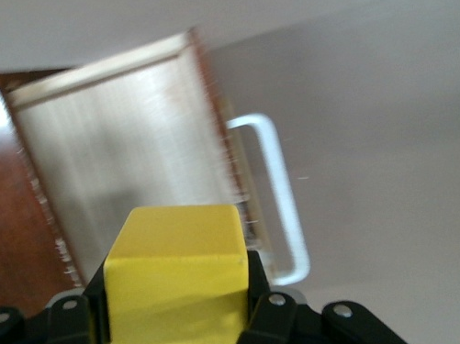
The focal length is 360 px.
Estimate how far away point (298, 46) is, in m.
0.419
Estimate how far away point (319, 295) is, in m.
0.493
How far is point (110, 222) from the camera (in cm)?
35.9
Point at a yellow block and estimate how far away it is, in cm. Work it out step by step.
Pixel: (176, 268)
Edge pixels: (106, 281), (247, 281)
Size in pixels = 247 - 106 = 141 px
Physical size ≈ 4.9 cm
Distance = focal length * physical size / size in pixels = 360 * 4.9 / 141 = 12.5 cm
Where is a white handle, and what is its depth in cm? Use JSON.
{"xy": [302, 261], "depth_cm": 33.2}
